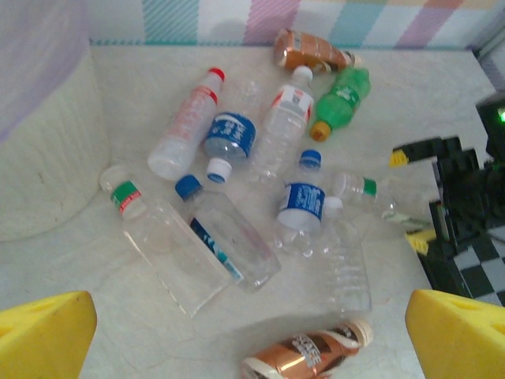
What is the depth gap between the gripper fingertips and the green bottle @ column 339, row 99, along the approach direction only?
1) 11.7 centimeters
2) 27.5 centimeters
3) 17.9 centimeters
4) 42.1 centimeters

4

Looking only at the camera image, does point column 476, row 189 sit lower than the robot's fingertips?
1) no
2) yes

1

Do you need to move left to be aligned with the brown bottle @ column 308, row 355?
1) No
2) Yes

1

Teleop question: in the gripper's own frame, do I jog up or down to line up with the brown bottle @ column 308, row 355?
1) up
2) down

2

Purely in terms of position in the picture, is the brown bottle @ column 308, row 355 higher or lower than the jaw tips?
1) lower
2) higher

1

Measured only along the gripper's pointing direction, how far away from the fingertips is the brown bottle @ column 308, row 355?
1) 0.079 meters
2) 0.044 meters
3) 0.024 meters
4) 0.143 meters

4

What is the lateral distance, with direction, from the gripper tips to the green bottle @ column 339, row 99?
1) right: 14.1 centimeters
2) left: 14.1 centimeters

1

